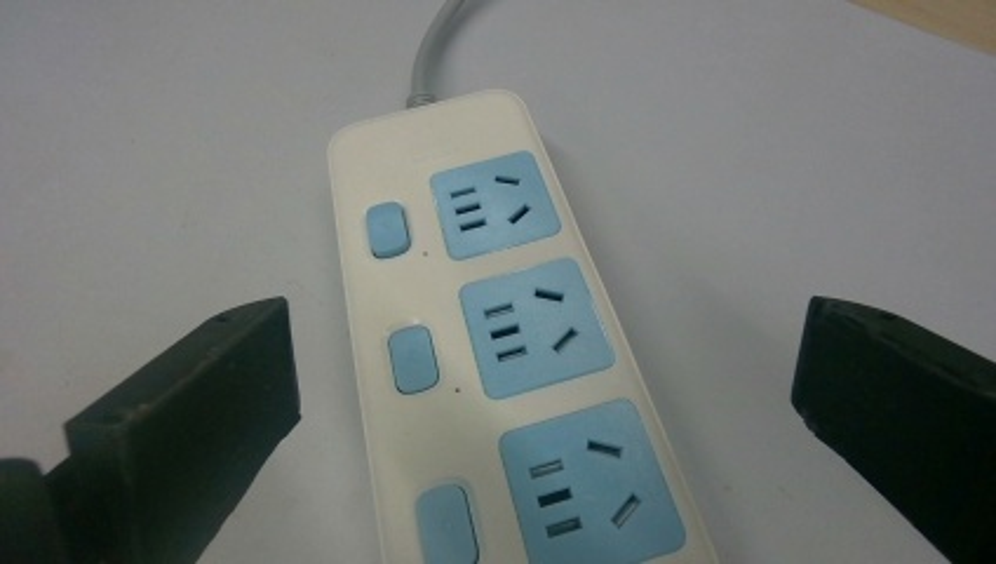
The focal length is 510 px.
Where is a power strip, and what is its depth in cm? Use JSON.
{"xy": [525, 466], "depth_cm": 11.8}
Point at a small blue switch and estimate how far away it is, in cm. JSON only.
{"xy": [386, 217], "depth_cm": 15.3}
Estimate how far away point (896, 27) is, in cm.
22.1
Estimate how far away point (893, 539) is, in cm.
13.0
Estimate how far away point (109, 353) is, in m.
0.174
